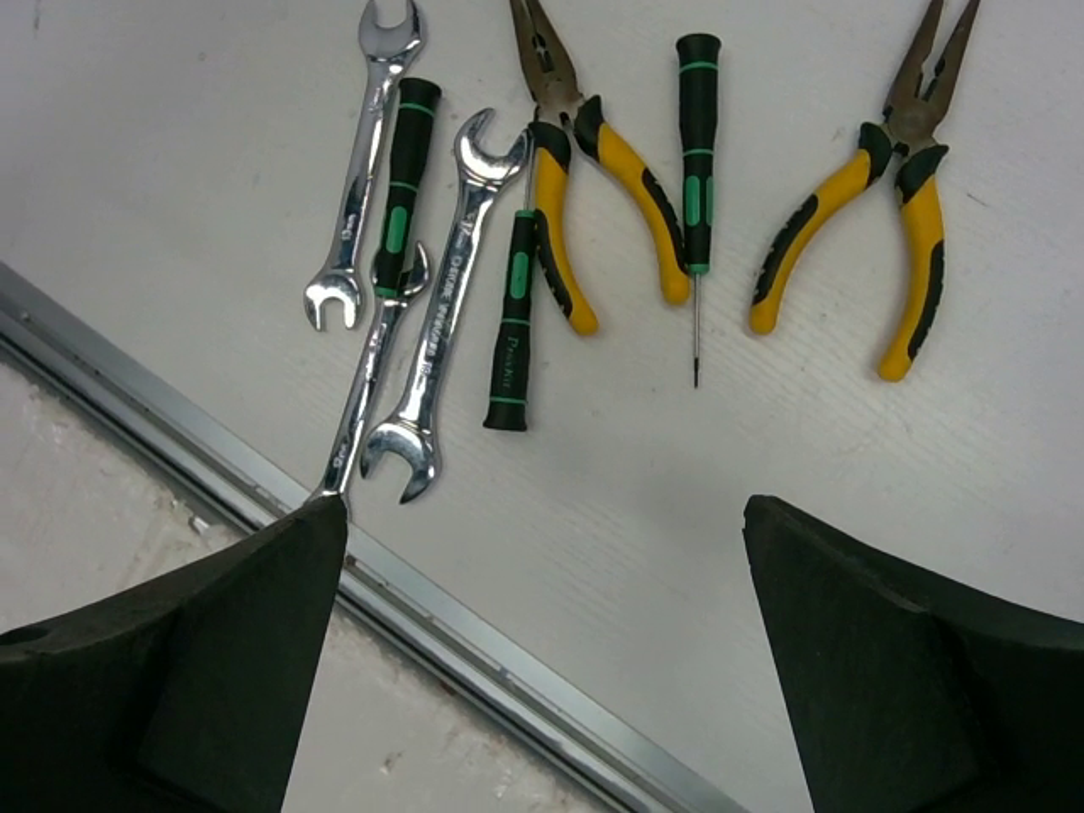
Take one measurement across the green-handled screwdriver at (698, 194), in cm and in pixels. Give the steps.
Actual span ~ 14.6 cm
Edge pixels: (698, 34), (698, 385)
Span in pixels = 385 - 34 = 351 px
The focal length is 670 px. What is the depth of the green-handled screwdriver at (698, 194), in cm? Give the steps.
Depth = focal length * actual span / span in pixels = 670 * 14.6 / 351 = 27.9 cm
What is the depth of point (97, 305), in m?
0.34
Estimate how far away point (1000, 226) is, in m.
0.27
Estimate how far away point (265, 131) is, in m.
0.32
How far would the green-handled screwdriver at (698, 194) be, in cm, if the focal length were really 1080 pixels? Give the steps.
Depth = focal length * actual span / span in pixels = 1080 * 14.6 / 351 = 44.9 cm
